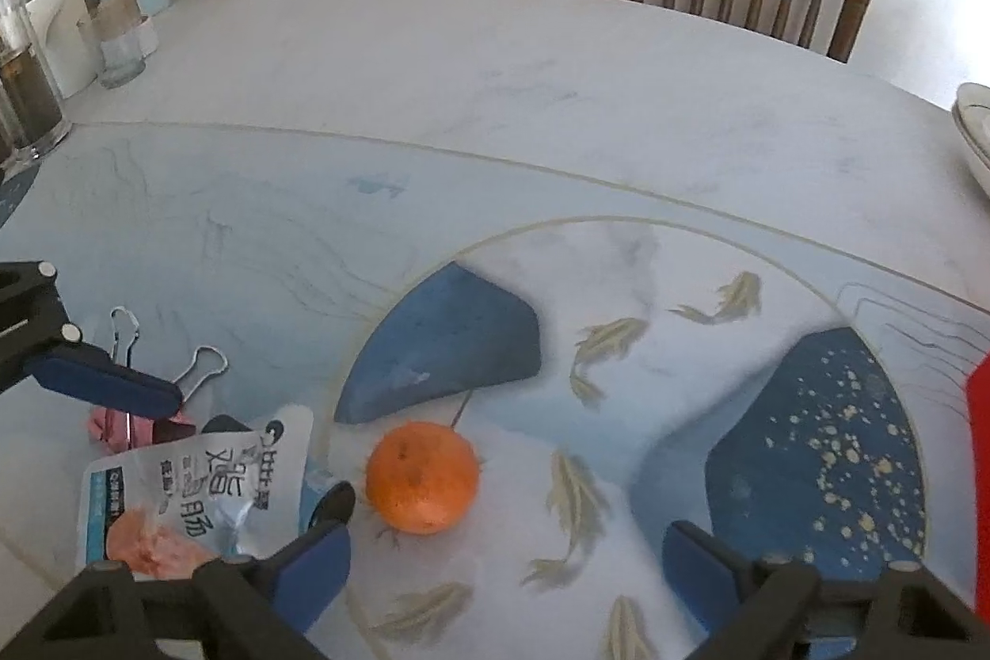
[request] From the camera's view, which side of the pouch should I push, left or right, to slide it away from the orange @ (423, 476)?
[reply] right
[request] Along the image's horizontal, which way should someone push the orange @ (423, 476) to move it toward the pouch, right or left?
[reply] left
